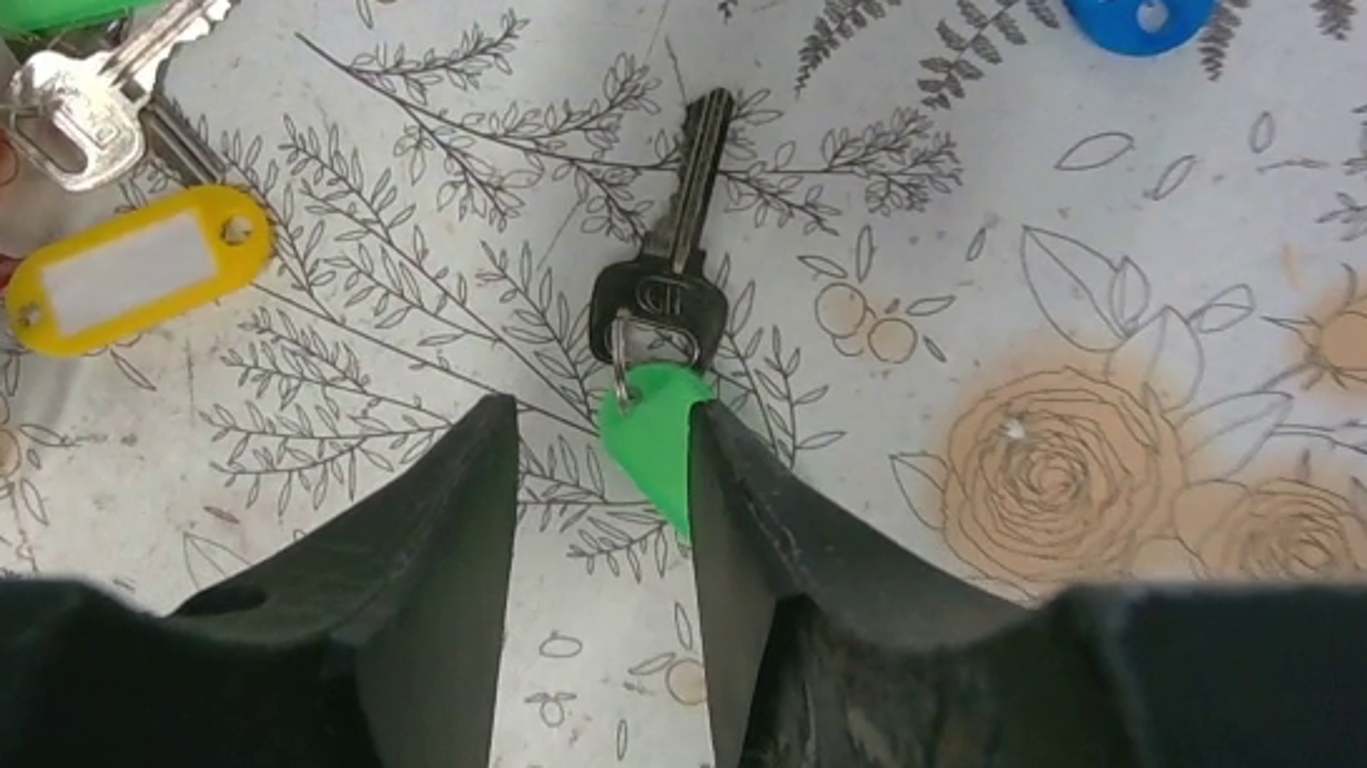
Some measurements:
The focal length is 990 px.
If x runs from the photo's left edge rightward, is the yellow tag at (171, 257)'s x minus the key at (660, 289)'s x negative?
A) yes B) no
A

Someone meant to say 'the right one' of the yellow tag at (171, 257) and the key at (660, 289), as the camera sees them, but said 'the left one' by mistake. Which did they intend, the yellow tag at (171, 257) or the key at (660, 289)?
A) the key B) the yellow tag
A

